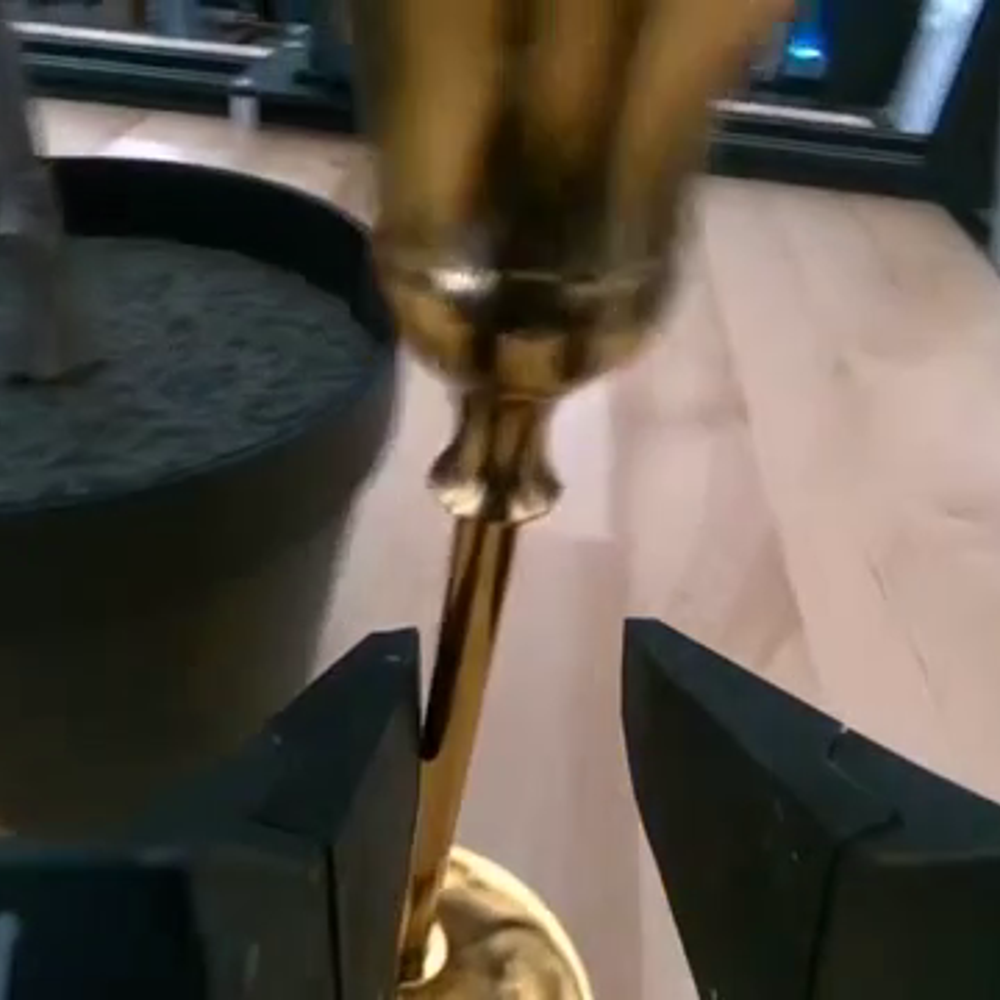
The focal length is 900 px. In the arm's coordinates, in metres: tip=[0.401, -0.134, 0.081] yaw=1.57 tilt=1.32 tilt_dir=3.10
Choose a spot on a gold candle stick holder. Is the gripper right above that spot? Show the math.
Gold candle stick holder: pixel (534, 98)
Where the gripper would land: below the picture
Error right in the picture ≈ -0.012 m
Error up in the picture ≈ -0.014 m (measured parallel to the ground, though from here the point appears above the landing spot)
Picture right, in the arm's axes = (cos(yaw), sin(yaw)) = (cos(1.57), sin(1.57)) = (0.001, 1.000)
Picture up, in the arm's axes = (-sin(yaw), cos(yaw)) = (-1.000, 0.001)
Move = error right × picture right + error up × picture up = -0.012 × (0.001, 1.000) + (-0.014) × (-1.000, 0.001) = (0.014, -0.012) m
Target = tip + move = (0.401, -0.134) + (0.014, -0.012) = (0.415, -0.146) m
Length of the move = √(0.014² + (-0.012)²) = 0.018 m
Lined up (within 0.02 m)? 0.018 < 0.02, so yes
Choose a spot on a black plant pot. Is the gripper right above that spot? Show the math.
Black plant pot: pixel (70, 637)
Where the gripper would land: below the picture
Error right in the picture ≈ -0.059 m
Error up in the picture ≈ 0.010 m
Picture right, in the arm's axes = (cos(yaw), sin(yaw)) = (cos(1.57), sin(1.57)) = (0.001, 1.000)
Picture up, in the arm's axes = (-sin(yaw), cos(yaw)) = (-1.000, 0.001)
Move = error right × picture right + error up × picture up = -0.059 × (0.001, 1.000) + 0.010 × (-1.000, 0.001) = (-0.010, -0.059) m
Target = tip + move = (0.401, -0.134) + (-0.010, -0.059) = (0.391, -0.193) m
Length of the move = √((-0.010)² + (-0.059)²) = 0.060 m
Lined up (within 0.02 m)? 0.060 ≥ 0.02, so no
